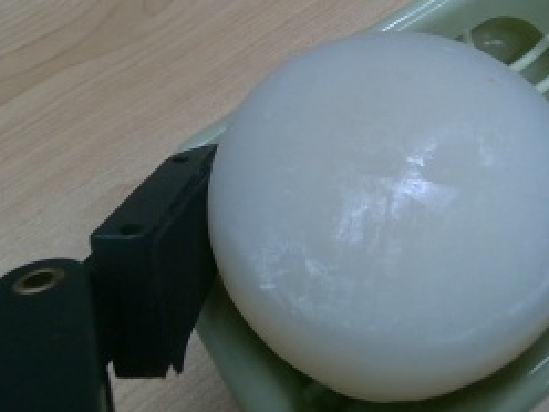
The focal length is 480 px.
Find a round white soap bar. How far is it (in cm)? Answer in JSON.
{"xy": [399, 187], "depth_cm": 6.5}
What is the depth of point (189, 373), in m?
0.120
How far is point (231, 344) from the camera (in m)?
0.084
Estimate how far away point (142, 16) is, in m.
0.164
